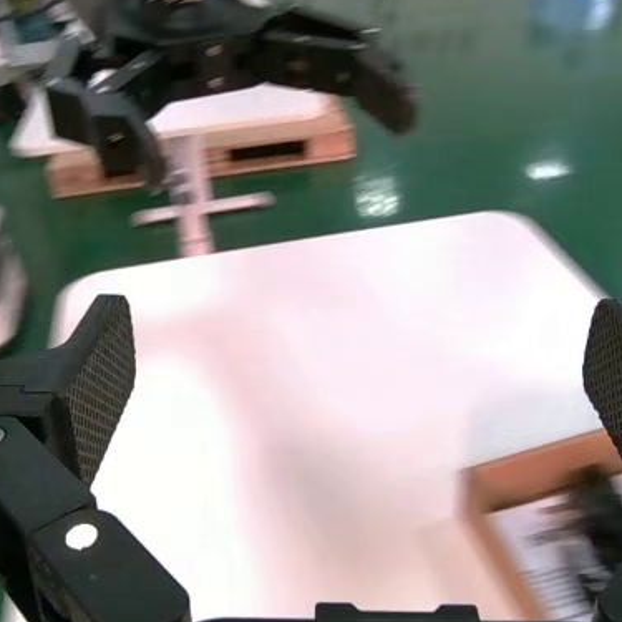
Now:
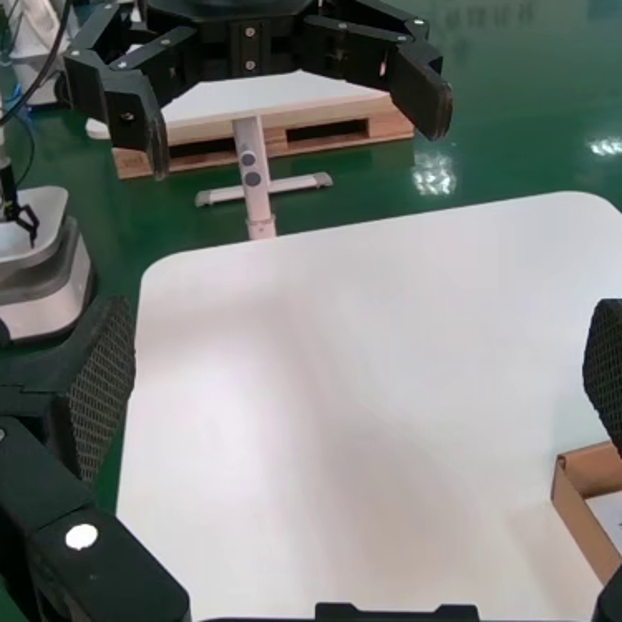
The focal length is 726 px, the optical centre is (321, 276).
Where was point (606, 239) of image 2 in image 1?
[528, 256]
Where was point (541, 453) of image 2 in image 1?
[455, 466]
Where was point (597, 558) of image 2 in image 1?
[504, 569]
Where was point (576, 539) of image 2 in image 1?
[483, 551]
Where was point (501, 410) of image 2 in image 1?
[419, 425]
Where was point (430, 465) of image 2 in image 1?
[346, 480]
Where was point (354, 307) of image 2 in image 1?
[277, 323]
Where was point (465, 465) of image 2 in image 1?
[381, 480]
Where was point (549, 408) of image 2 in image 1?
[465, 424]
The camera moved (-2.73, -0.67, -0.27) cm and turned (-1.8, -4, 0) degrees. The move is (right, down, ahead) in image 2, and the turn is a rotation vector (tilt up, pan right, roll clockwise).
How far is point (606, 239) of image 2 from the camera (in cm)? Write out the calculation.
Same point in image 1: (528, 256)
Lens distortion: small
Without the rotation = (528, 256) rotated by (1.8, 4, 0) degrees = (584, 232)
Shift in x = 584 - 606 = -22 px
Pixels from centre = 584 - 321 = 263 px
Depth = (focal length × move right - pixels from centre × move ahead) / shift = (726 × (-2.73) - 263 × (-0.27)) / (-22) = (-1981.98 - (-71.01)) / (-22) = -1910.97 / (-22) = 86.9 cm
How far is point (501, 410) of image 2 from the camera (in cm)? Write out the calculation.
Same point in image 1: (419, 425)
Lens distortion: small
Without the rotation = (419, 425) rotated by (1.8, 4, 0) degrees = (470, 403)
Shift in x = 470 - 501 = -31 px
Pixels from centre = 470 - 321 = 149 px
Depth = (focal length × move right - pixels from centre × move ahead) / shift = (726 × (-2.73) - 149 × (-0.27)) / (-31) = (-1981.98 - (-40.23)) / (-31) = -1941.75 / (-31) = 62.6 cm
